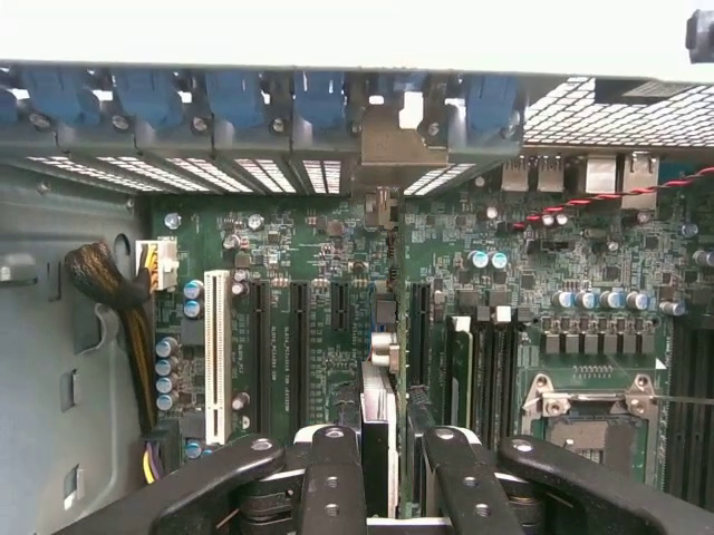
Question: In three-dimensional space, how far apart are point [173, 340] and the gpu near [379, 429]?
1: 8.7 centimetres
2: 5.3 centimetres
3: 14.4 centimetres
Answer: 3: 14.4 centimetres

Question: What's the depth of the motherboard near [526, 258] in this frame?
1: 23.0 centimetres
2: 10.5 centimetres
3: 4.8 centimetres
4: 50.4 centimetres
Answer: 1: 23.0 centimetres

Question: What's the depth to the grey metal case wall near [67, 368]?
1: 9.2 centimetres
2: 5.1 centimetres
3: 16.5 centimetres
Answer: 3: 16.5 centimetres

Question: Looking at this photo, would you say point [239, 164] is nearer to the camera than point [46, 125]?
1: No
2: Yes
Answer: 1: No

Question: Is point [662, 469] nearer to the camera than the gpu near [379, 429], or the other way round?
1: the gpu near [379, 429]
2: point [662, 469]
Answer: 1: the gpu near [379, 429]

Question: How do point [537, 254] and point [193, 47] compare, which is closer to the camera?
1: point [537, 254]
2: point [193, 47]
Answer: 2: point [193, 47]

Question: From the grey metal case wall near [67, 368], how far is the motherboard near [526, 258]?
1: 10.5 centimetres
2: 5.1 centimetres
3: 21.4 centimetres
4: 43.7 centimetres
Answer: 3: 21.4 centimetres

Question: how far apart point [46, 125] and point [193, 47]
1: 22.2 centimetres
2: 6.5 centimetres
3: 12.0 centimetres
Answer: 2: 6.5 centimetres

